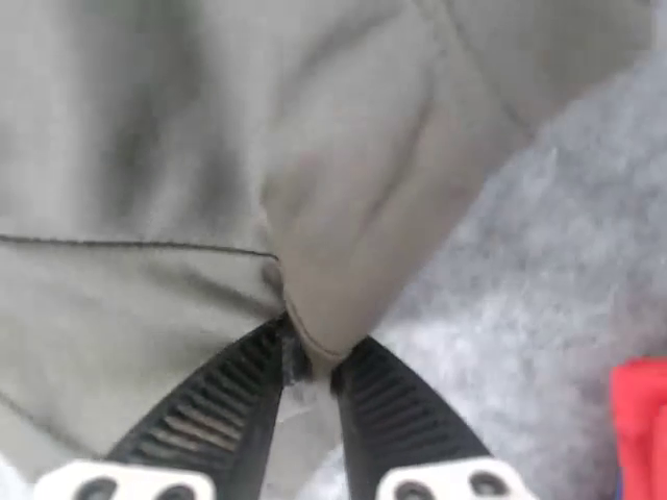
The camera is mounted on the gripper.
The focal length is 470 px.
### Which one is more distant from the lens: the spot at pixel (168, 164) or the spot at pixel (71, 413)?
spot at pixel (71, 413)

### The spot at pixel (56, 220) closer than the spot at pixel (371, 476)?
Nope

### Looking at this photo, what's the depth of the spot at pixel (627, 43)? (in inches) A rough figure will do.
4

